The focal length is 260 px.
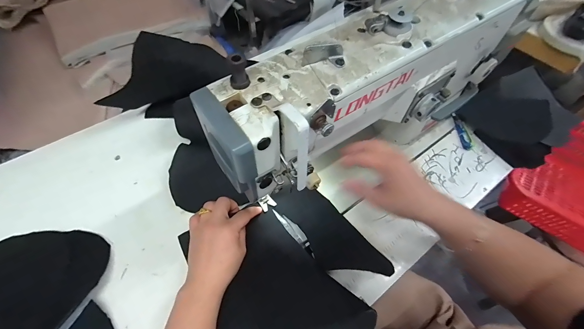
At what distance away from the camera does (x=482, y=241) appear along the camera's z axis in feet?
1.048

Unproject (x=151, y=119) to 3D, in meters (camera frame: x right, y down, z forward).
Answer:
(-0.269, -0.085, 0.503)

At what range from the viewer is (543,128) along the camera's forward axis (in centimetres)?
45.4

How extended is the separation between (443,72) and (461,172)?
0.203 metres

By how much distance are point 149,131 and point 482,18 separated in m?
0.534

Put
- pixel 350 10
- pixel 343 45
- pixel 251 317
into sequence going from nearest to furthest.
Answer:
pixel 343 45 < pixel 251 317 < pixel 350 10

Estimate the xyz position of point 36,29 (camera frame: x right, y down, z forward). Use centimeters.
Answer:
(-125.3, -65.9, 128.9)

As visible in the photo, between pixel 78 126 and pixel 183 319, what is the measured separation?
1.240 metres

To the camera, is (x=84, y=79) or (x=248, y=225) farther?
(x=84, y=79)

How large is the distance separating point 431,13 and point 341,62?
14.8cm

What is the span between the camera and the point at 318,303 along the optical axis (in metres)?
0.342

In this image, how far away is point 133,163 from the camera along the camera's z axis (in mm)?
456

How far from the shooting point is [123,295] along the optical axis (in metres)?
0.346

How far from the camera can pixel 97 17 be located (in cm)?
128.1

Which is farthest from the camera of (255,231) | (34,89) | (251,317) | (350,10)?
(350,10)

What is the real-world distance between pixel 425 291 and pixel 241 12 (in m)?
1.357

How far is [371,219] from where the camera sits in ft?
1.353

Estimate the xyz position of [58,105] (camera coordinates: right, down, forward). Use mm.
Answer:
(-1028, -261, 1157)

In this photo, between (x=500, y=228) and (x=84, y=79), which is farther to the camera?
(x=84, y=79)

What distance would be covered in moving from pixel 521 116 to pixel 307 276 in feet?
1.497

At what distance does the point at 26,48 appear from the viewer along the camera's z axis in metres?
1.265

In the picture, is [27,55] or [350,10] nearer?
[27,55]

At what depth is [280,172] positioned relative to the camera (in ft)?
0.951
